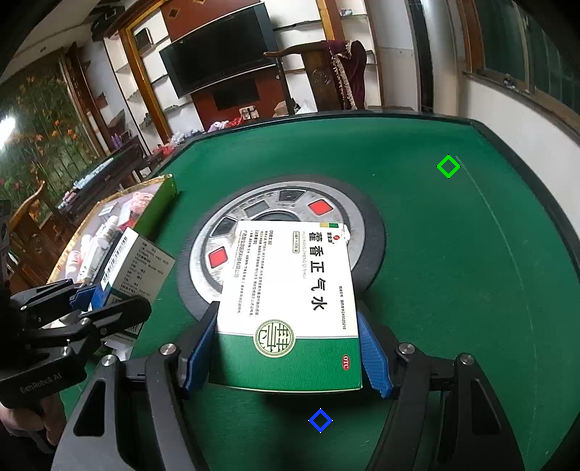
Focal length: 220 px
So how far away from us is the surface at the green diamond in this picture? 255 mm
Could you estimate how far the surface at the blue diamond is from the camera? 110 mm
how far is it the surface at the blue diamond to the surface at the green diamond 349 mm
